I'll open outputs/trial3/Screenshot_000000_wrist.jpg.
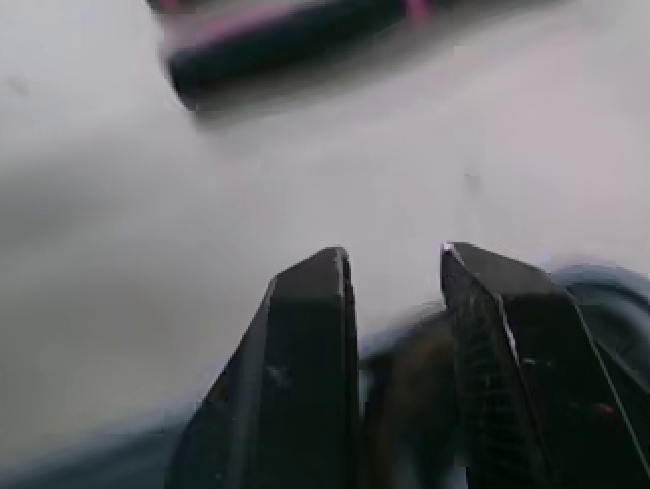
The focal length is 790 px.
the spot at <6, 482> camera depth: 12.1 centimetres
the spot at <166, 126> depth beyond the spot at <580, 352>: 11.2 centimetres
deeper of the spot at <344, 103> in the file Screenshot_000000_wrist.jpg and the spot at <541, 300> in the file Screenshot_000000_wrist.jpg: the spot at <344, 103> in the file Screenshot_000000_wrist.jpg
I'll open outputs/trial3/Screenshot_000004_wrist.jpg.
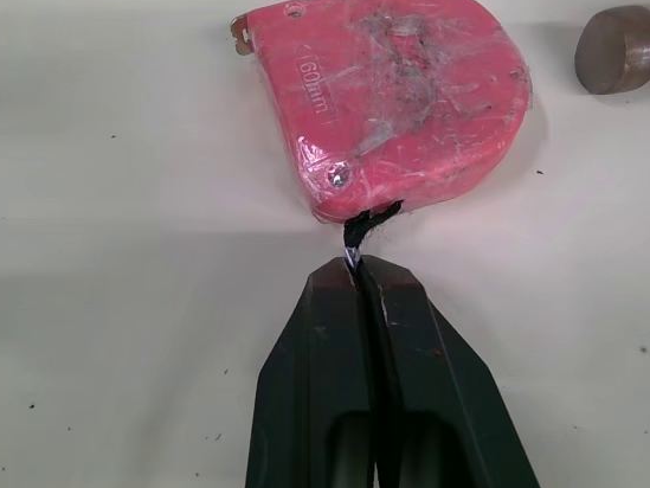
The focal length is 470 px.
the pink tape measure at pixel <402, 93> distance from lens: 9.5 centimetres
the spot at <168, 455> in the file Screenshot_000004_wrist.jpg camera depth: 9.1 centimetres
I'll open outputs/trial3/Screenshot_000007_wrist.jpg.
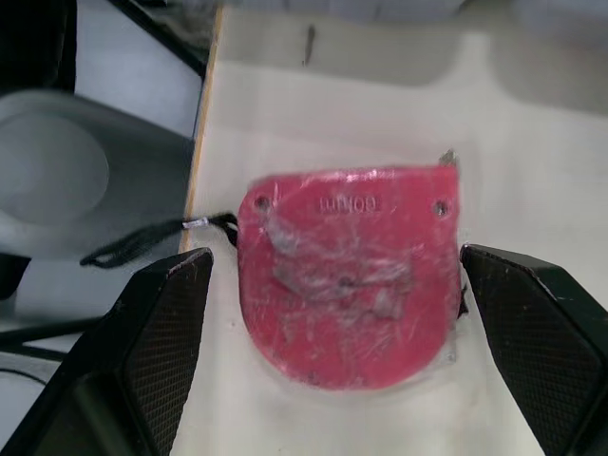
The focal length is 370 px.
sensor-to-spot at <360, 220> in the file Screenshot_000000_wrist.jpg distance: 15.8 centimetres
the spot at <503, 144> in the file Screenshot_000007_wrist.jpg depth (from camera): 10.8 centimetres
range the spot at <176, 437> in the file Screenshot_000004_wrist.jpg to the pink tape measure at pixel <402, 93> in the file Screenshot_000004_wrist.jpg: 8.3 centimetres
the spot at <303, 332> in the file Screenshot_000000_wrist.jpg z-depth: 7.5 centimetres
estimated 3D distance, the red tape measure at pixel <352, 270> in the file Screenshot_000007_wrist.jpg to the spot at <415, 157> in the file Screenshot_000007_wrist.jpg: 4.3 centimetres
